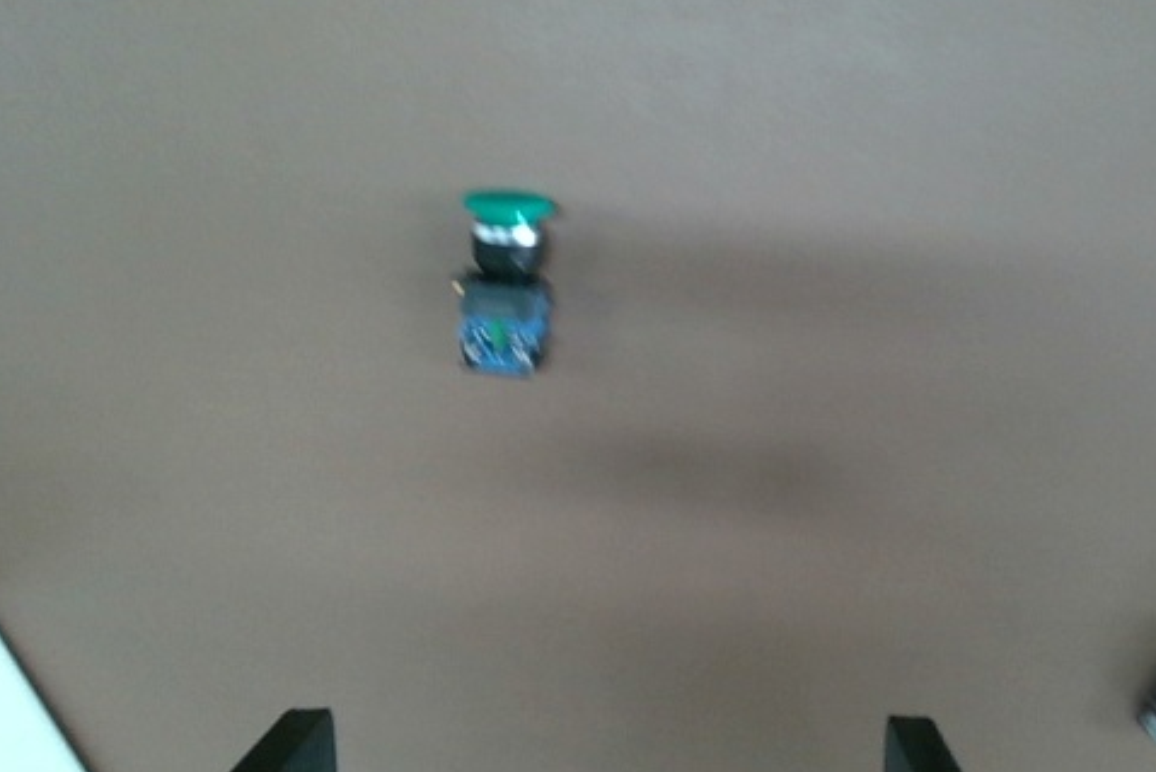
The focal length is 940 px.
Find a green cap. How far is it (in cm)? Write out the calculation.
Location: (494, 206)
Opposite edges: (465, 208), (555, 208)
Apparent size = 555 - 465 = 90 px
True size ~ 3.8 cm
Depth = focal length * true size / apparent size = 940 * 3.8 / 90 = 39.7 cm
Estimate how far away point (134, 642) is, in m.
0.505
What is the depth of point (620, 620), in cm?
48.2
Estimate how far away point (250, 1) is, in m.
0.410
